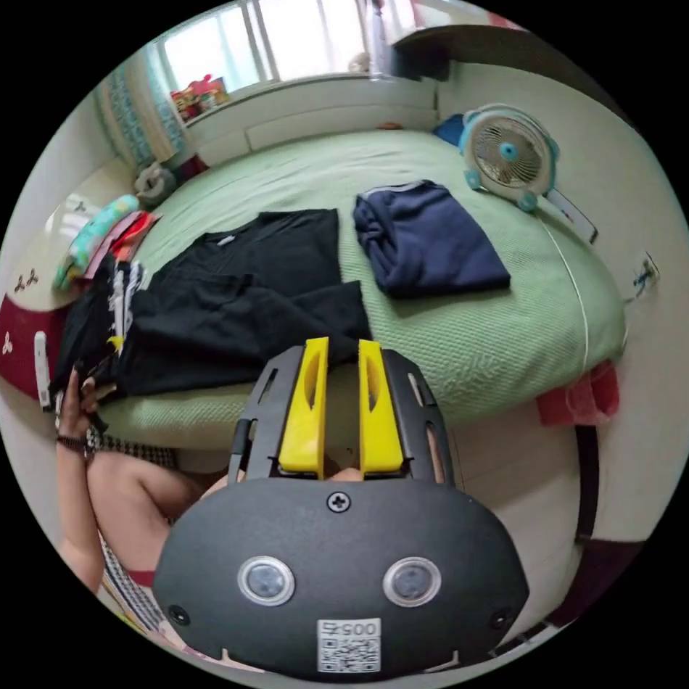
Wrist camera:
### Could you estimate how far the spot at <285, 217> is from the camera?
0.415 m

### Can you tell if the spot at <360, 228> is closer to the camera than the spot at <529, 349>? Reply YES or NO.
NO

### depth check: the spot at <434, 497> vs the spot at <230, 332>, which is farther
the spot at <230, 332>

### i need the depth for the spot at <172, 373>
0.291 m

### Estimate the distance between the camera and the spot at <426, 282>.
0.261 m

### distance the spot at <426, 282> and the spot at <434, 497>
0.268 m

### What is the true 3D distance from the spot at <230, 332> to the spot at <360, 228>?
0.278 m

